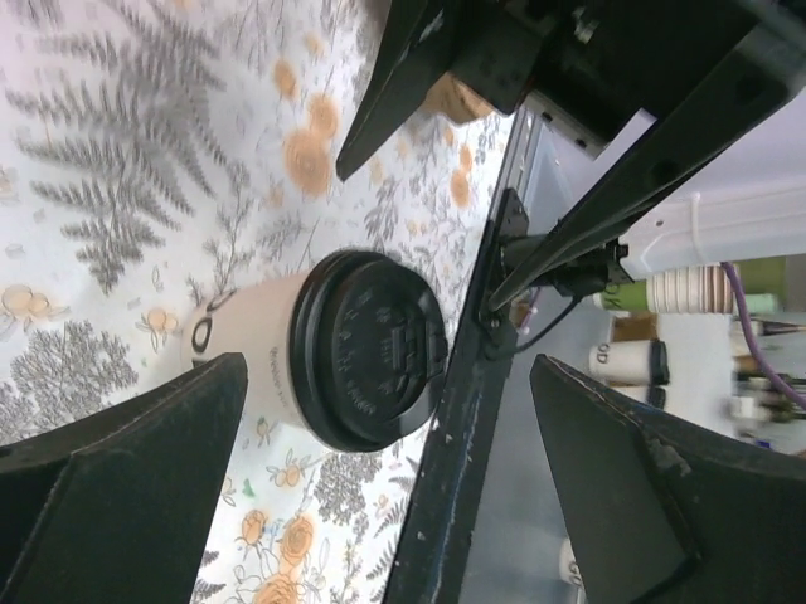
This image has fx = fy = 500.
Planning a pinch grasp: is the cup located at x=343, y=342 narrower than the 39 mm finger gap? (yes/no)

No

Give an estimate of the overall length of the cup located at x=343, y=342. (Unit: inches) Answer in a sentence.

Measured end to end, the cup located at x=343, y=342 is approximately 4.6 in.

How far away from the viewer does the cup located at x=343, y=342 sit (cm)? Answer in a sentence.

From the viewpoint of this photo, the cup located at x=343, y=342 is 19.0 cm away.

